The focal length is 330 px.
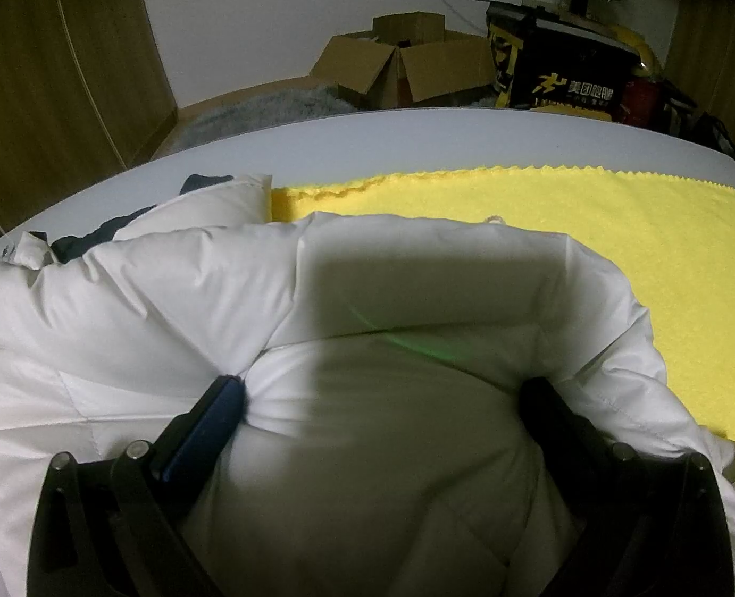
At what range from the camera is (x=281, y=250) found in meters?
0.095

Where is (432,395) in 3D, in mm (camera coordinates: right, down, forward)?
(19, 28, 90)

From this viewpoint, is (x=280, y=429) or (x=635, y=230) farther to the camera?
(x=635, y=230)

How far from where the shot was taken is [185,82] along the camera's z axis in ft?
3.496

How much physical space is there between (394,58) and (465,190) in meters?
0.763

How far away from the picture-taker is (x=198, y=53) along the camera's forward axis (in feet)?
3.160

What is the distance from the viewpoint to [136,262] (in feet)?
0.307

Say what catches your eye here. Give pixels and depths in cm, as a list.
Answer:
- white bed (437, 140): 21.3 cm

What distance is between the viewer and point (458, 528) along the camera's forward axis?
6.3cm

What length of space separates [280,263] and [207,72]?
1539 mm

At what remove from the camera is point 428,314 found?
0.099 metres

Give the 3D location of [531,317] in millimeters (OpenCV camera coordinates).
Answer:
(54, 7, 97)

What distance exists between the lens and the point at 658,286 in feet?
0.430

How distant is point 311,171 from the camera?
200 millimetres

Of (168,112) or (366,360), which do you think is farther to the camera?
(168,112)

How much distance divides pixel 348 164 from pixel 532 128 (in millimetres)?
164

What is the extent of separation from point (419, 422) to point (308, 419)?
0.031 meters

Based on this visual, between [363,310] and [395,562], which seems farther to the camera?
[363,310]
